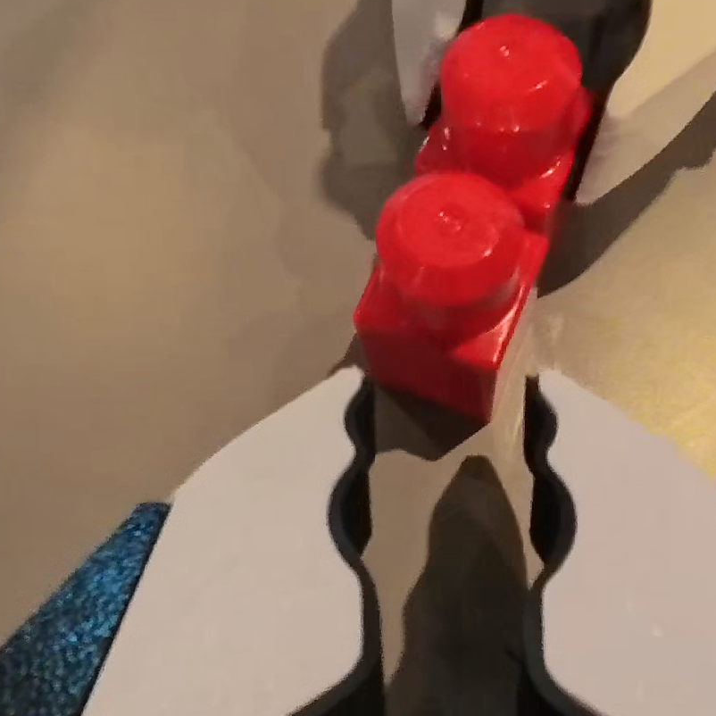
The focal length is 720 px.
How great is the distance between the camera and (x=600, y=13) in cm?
21.2

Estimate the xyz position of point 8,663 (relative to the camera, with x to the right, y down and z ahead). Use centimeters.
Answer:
(-3.5, 3.1, 7.5)

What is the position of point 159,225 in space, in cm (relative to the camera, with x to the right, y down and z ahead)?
(-5.1, -3.3, 20.3)

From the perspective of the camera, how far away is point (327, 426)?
0.111 meters

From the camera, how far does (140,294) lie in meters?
0.197

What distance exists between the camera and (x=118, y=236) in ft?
0.668

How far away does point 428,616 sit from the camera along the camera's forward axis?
0.519 ft

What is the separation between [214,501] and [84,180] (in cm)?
14.2

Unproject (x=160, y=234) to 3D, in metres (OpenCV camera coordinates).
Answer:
(-0.050, -0.031, 0.202)

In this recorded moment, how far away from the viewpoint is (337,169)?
204 millimetres

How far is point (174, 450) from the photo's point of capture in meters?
0.180

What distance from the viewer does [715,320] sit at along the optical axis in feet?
0.573

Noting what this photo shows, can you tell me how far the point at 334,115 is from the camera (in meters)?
0.210
